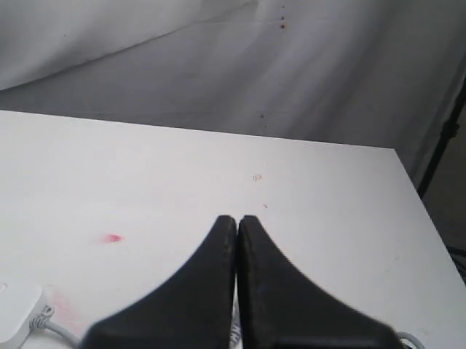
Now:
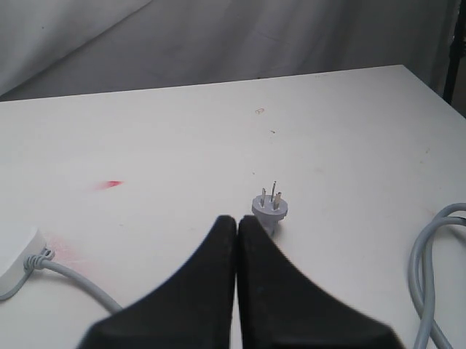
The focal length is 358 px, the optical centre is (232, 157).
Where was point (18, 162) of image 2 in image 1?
[28, 195]
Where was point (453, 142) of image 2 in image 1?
[421, 252]
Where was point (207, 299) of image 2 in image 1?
on the gripper
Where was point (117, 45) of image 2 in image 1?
[133, 63]
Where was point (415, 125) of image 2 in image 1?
[392, 225]
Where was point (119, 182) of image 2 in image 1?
[119, 238]
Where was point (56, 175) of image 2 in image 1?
[62, 218]
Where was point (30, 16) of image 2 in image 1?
[53, 23]
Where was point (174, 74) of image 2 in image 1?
[182, 98]
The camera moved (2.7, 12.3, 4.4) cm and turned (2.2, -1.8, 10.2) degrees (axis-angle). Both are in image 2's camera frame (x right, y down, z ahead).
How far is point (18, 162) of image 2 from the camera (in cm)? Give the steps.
Same point in image 1: (28, 195)
Lens distortion: small
Corrected for the turn = (28, 195) rotated by (-2.2, 1.8, -10.2) degrees = (52, 242)
Disparity in y = 242 - 162 = 80 px
Pixels from centre = 242 - 157 = 85 px
Depth = (focal length * move down - pixels from centre * move ahead) / disparity = (358 * 12.3 - 85 * 4.4) / 80 = (4403.4 - 374) / 80 = 4029.4 / 80 = 50.4 cm
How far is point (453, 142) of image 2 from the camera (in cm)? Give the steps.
Same point in image 1: (421, 252)
Lens distortion: small
Corrected for the turn = (421, 252) rotated by (-2.2, 1.8, -10.2) degrees = (453, 232)
Disparity in y = 232 - 142 = 90 px
Pixels from centre = 232 - 157 = 75 px
Depth = (focal length * move down - pixels from centre * move ahead) / disparity = (358 * 12.3 - 75 * 4.4) / 90 = (4403.4 - 330) / 90 = 4073.4 / 90 = 45.3 cm
